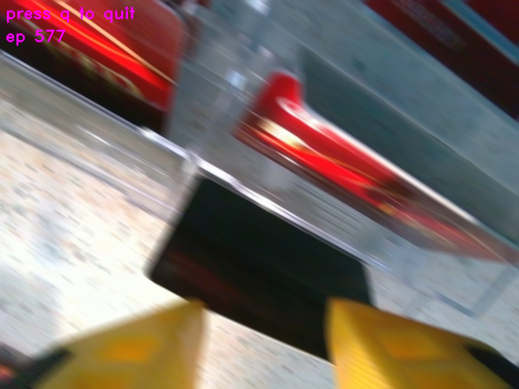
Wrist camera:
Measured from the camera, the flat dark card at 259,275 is 0.11 m away.
